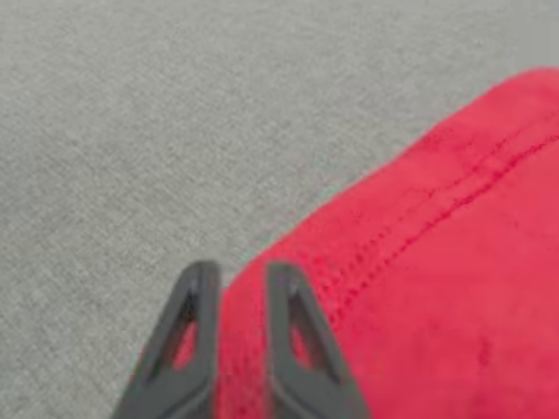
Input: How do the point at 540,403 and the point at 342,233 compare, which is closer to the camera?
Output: the point at 540,403
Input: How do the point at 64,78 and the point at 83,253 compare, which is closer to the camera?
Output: the point at 83,253
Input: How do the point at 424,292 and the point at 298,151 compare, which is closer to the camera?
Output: the point at 424,292
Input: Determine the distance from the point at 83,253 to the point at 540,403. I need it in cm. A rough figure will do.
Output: roughly 14 centimetres
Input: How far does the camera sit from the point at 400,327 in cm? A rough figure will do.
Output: roughly 11 centimetres
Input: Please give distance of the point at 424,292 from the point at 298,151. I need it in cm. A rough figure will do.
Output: roughly 12 centimetres
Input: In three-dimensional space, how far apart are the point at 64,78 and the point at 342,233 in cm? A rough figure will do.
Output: roughly 20 centimetres
